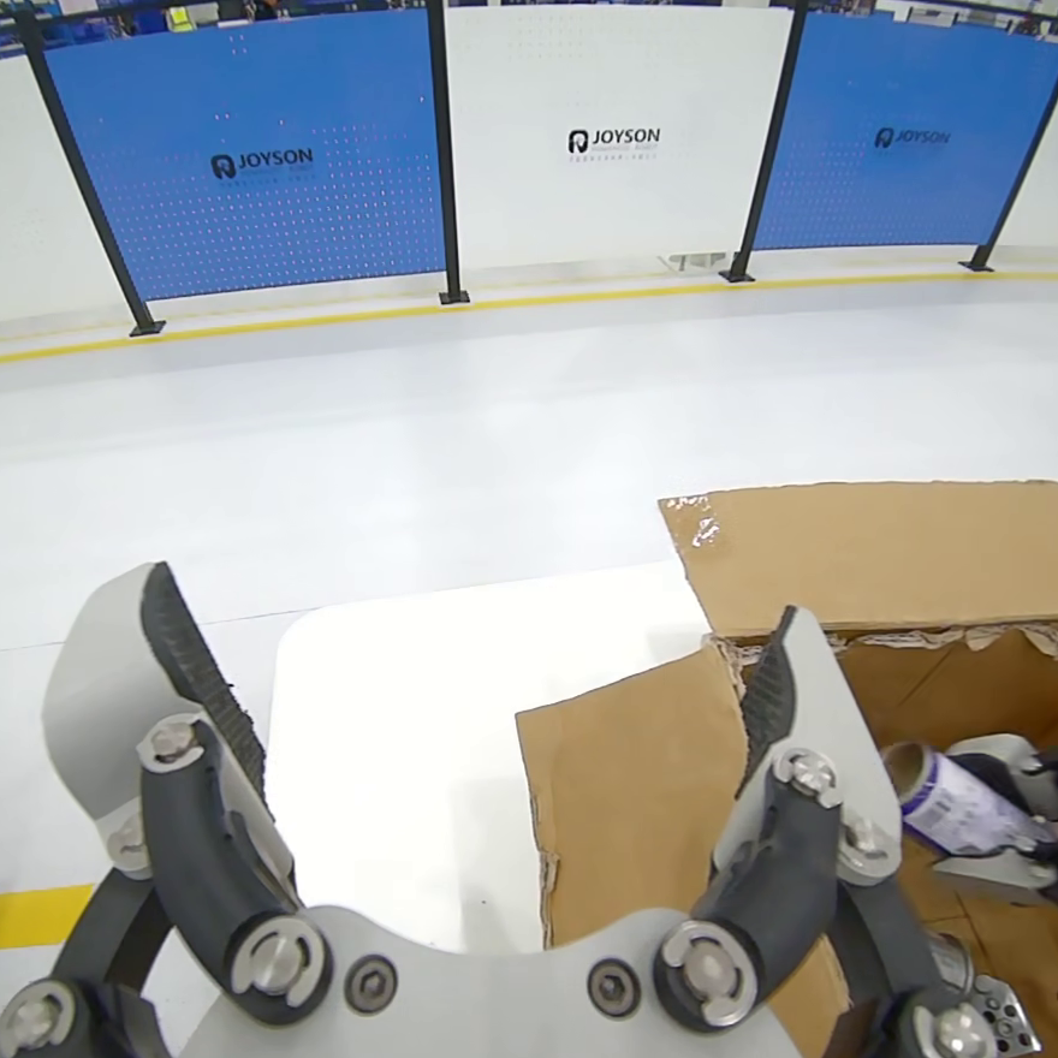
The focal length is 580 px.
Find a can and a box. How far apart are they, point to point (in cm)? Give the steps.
Can: pixel (949, 808), depth ~ 27.2 cm
Box: pixel (960, 600), depth ~ 31.9 cm
Offset in the image plane ~ 11.0 cm
Depth offset = 31.9 - 27.2 = 4.7 cm
Total distance = sqrt(offset in the image plane**2 + depth offset**2) = sqrt(11.0**2 + 4.7**2) = 12.0 cm
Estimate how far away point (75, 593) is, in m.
1.50
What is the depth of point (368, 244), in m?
2.50
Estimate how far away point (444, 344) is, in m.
2.40
